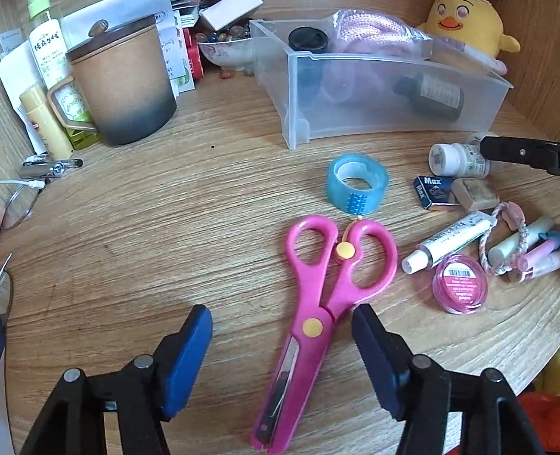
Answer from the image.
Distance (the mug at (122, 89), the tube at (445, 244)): 0.265 meters
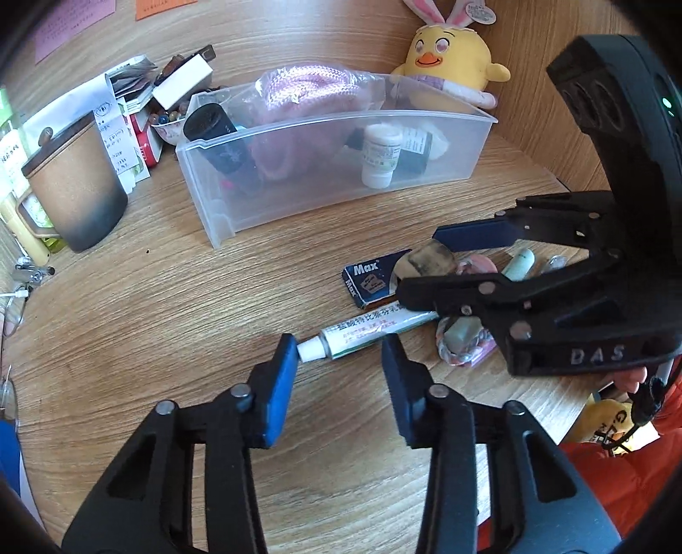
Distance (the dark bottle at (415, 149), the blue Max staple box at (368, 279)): 0.113 meters
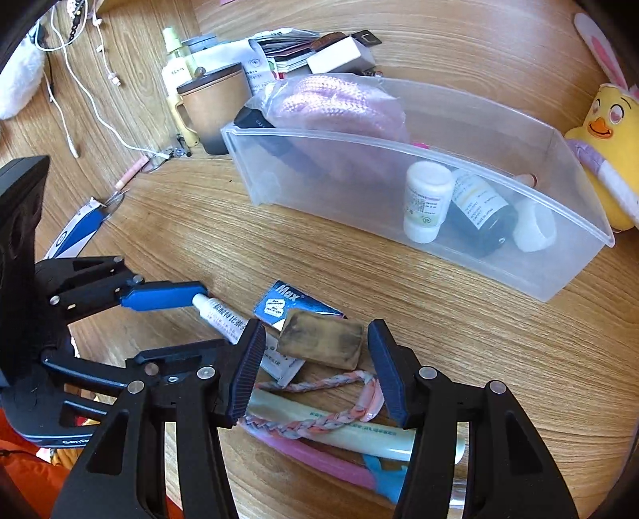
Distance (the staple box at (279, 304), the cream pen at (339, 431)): 0.079 meters
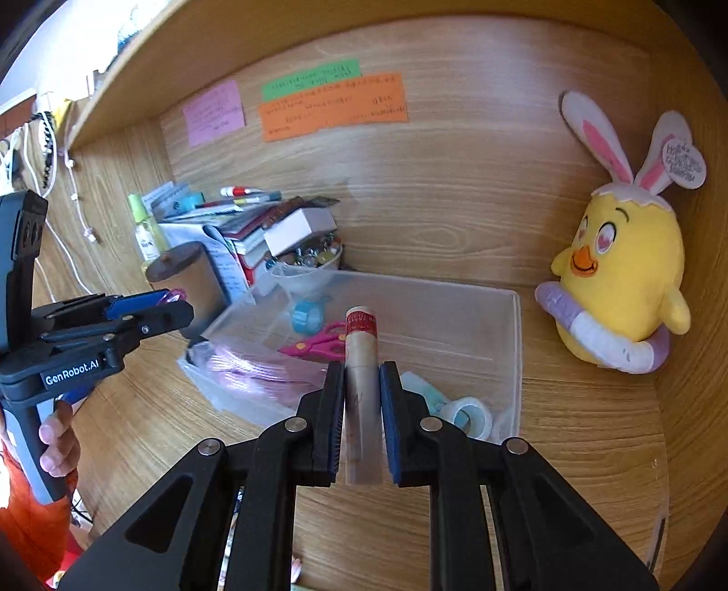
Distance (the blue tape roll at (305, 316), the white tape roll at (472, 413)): 0.194 meters
